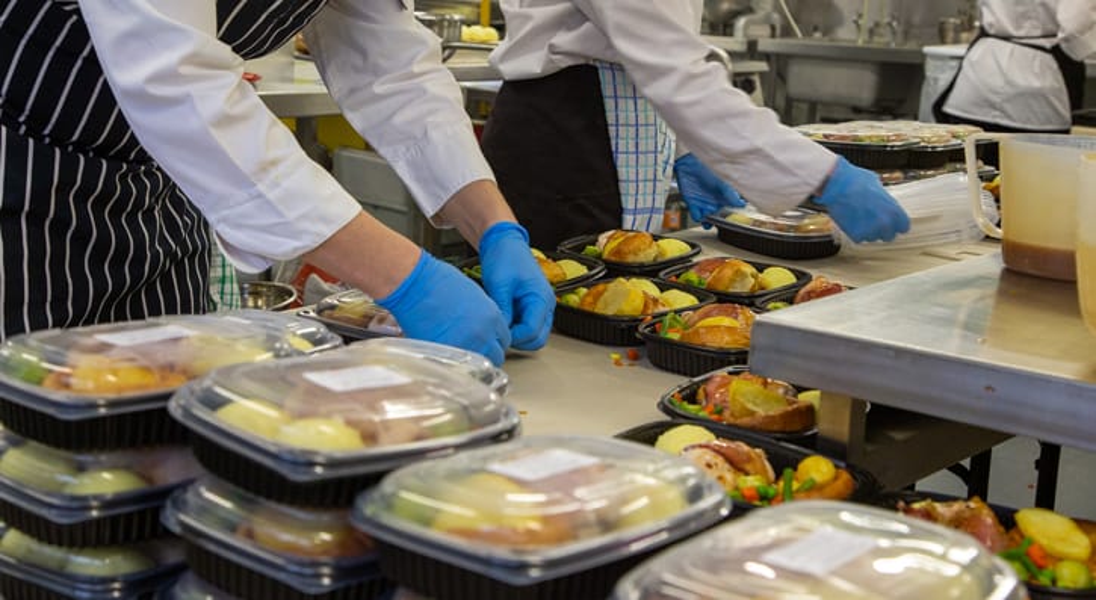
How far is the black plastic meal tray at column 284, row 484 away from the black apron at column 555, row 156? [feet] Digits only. 5.4
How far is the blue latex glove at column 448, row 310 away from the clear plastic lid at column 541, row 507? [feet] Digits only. 2.0
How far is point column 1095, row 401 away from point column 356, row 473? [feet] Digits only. 1.9
